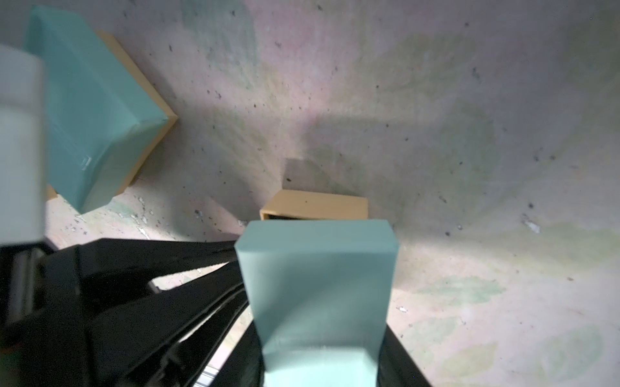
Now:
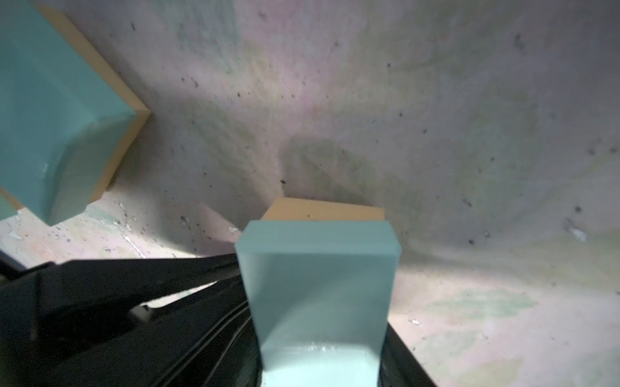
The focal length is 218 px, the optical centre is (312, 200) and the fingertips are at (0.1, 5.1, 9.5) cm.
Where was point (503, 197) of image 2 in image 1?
[471, 194]
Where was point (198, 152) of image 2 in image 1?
[216, 152]
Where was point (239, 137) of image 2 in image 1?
[253, 141]
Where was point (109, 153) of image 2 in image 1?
[140, 152]
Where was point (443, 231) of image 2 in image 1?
[424, 223]
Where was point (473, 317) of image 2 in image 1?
[452, 304]
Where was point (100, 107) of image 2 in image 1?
[142, 111]
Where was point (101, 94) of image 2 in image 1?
[142, 101]
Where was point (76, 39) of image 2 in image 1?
[122, 56]
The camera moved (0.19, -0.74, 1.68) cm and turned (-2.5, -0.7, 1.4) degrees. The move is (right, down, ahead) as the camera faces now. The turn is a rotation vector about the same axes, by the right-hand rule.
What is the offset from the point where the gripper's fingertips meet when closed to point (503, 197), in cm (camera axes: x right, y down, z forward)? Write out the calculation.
In image 1: (471, 194)
Lens distortion: small
Corrected for the turn = (471, 194) rotated by (2.5, 0.7, -1.4) degrees = (475, 180)
Parallax in x = 475 - 503 = -28 px
Pixels from centre = 475 - 312 = 163 px
Depth = (focal length * move right - pixels from centre * move ahead) / parallax = (218 * 0.19 - 163 * 1.68) / (-28) = (41.42 - 273.84) / (-28) = -232.42 / (-28) = 8.3 cm
Right of the camera = (x - centre x) * depth / focal length = (503 - 312) * 8.3 / 218 = 7.3 cm
Down from the camera = (y - centre y) * depth / focal length = (197 - 200) * 8.3 / 218 = -0.1 cm
Offset = (right, down, depth) - fingertips = (7.3, -0.1, 8.3) - (0.1, 5.1, 9.5) = (7.2, -5.2, -1.2) cm
Between the fingers? no
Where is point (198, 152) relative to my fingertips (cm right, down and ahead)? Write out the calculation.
In image 1: (216, 152)
Lens distortion: small
Corrected for the turn = (216, 152) rotated by (2.5, 0.7, -1.4) degrees = (217, 145)
Parallax in x = 217 - 198 = 19 px
Pixels from centre = 217 - 312 = -95 px
Depth = (focal length * move right - pixels from centre * move ahead) / parallax = (218 * 0.19 - (-95) * 1.68) / 19 = (41.42 - (-159.6)) / 19 = 201.02 / 19 = 10.6 cm
Right of the camera = (x - centre x) * depth / focal length = (198 - 312) * 10.6 / 218 = -5.5 cm
Down from the camera = (y - centre y) * depth / focal length = (152 - 200) * 10.6 / 218 = -2.3 cm
Offset = (right, down, depth) - fingertips = (-5.5, -2.3, 10.6) - (0.1, 5.1, 9.5) = (-5.6, -7.4, 1.1) cm
Between the fingers? no
